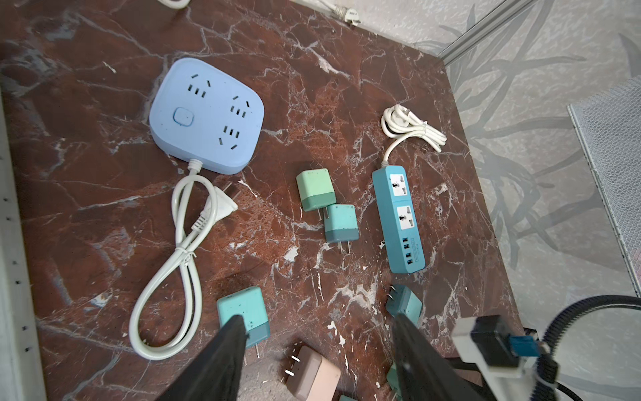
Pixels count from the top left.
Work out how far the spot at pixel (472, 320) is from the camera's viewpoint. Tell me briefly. 22.9 cm from the camera.
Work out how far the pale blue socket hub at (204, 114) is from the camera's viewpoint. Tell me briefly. Maybe 22.9 cm.
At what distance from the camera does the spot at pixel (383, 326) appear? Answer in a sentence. It's roughly 32.8 cm from the lens.
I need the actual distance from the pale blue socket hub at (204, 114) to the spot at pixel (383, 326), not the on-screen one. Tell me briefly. About 34.4 cm.
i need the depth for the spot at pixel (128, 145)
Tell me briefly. Depth: 21.6 cm.
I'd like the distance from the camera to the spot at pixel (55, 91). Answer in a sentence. Its depth is about 19.7 cm.
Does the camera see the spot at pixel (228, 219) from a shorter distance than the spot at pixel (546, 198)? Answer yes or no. Yes
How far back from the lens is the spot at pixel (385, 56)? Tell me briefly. About 48.1 cm from the camera.
